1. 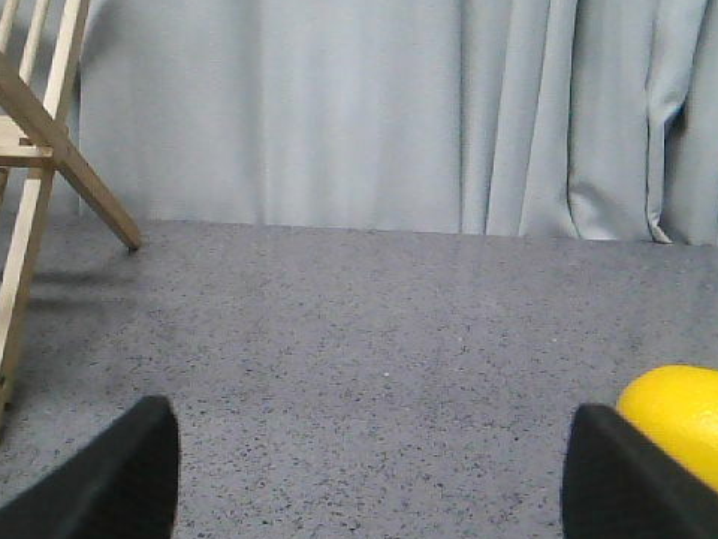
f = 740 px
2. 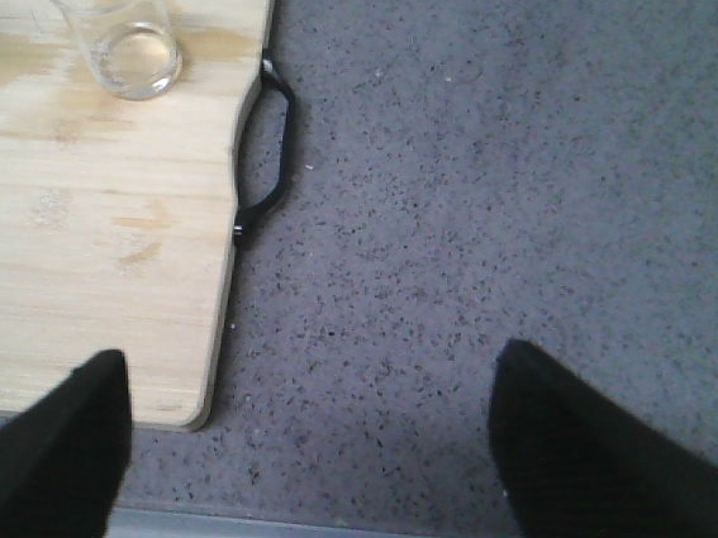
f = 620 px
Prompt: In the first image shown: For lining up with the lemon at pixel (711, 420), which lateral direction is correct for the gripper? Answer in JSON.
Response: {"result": "right"}

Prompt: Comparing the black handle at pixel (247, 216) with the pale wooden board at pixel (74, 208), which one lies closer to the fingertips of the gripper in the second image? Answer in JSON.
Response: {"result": "black handle"}

